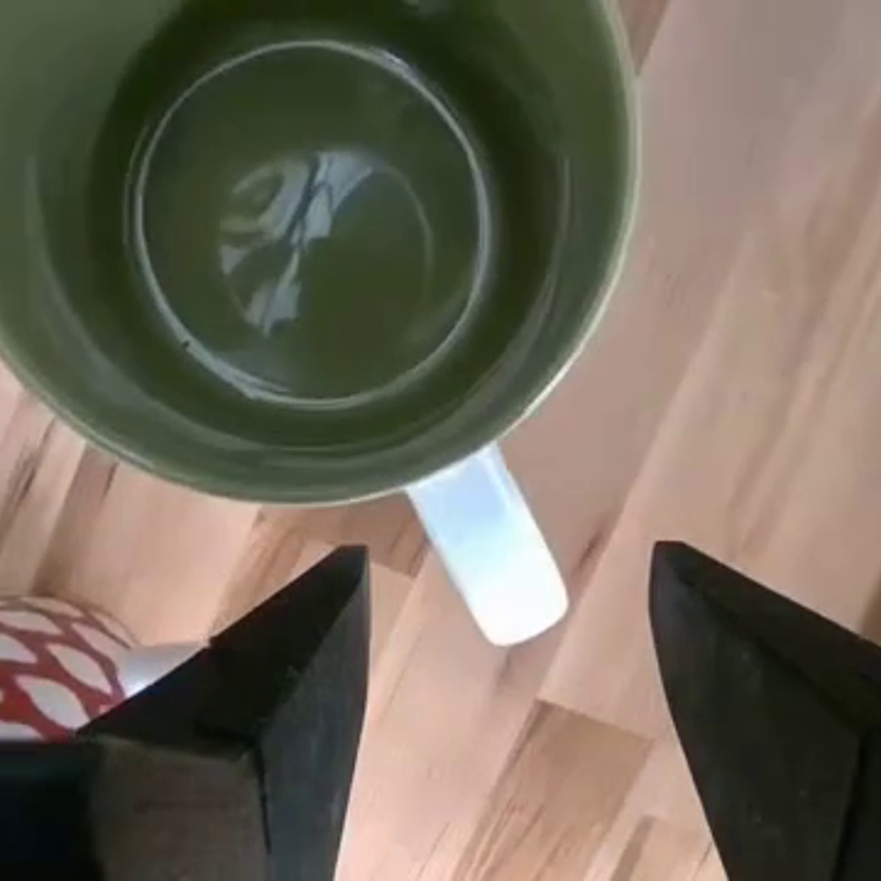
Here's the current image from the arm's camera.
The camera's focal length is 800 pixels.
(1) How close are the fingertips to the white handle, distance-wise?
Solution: about 1.6 cm
